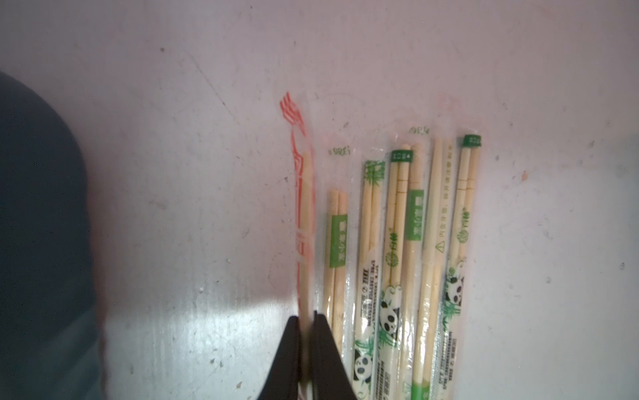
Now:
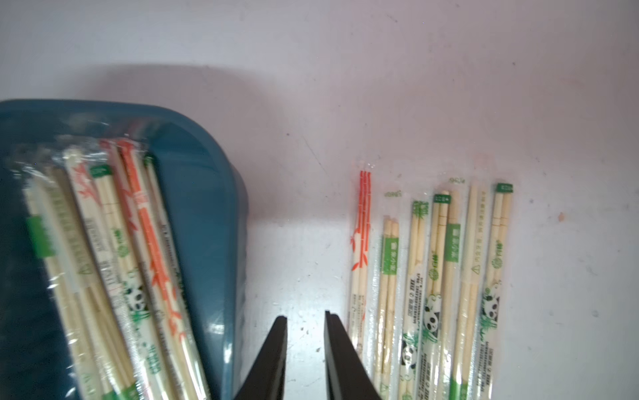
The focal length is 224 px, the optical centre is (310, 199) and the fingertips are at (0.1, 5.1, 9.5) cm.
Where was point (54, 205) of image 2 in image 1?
out of view
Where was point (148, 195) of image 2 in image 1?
out of view
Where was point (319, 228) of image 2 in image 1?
[230, 208]
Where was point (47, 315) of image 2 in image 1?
out of view
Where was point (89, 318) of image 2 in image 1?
out of view
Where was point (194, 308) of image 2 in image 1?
out of view
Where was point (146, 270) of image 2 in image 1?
out of view
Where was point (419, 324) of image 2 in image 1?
[375, 326]
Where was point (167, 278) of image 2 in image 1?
out of view
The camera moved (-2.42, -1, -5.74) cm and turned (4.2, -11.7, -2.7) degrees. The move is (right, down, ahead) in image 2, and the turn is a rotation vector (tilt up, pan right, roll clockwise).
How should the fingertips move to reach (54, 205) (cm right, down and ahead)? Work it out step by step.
Same point in image 1: out of view, so can't triangulate
Depth by eye ~ 14.5 cm
Right of the camera = (x - centre x) * depth / focal length = (54 - 310) * 14.5 / 224 = -16.6 cm
Down from the camera = (y - centre y) * depth / focal length = (205 - 199) * 14.5 / 224 = 0.4 cm
Offset = (right, down, depth) - fingertips = (-16.6, 0.4, 14.5) - (0.1, 5.1, 9.5) = (-16.7, -4.7, 5.0) cm
Between the fingers? no
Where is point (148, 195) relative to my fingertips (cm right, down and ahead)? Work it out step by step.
Same point in image 1: out of view, so can't triangulate
Depth by eye ~ 15.9 cm
Right of the camera = (x - centre x) * depth / focal length = (148 - 310) * 15.9 / 224 = -11.5 cm
Down from the camera = (y - centre y) * depth / focal length = (195 - 199) * 15.9 / 224 = -0.3 cm
Offset = (right, down, depth) - fingertips = (-11.5, -0.3, 15.9) - (0.1, 5.1, 9.5) = (-11.6, -5.4, 6.4) cm
Between the fingers? no
